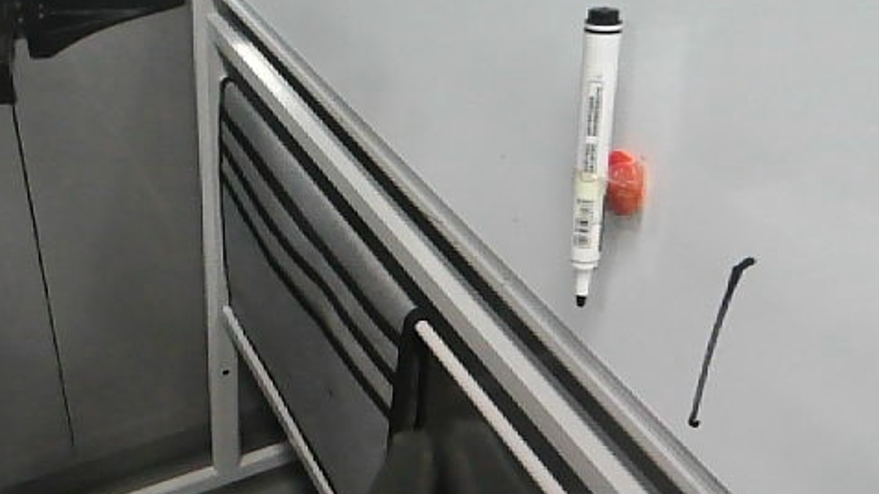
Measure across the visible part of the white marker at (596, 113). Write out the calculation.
Physical span: about 14.7 cm
Edge pixels: (581, 305), (605, 7)
Span in the image = sqrt((605 - 581)^2 + (305 - 7)^2) = 299 px
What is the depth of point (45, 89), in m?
0.924
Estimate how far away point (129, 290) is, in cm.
110.7
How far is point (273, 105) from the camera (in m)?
0.764
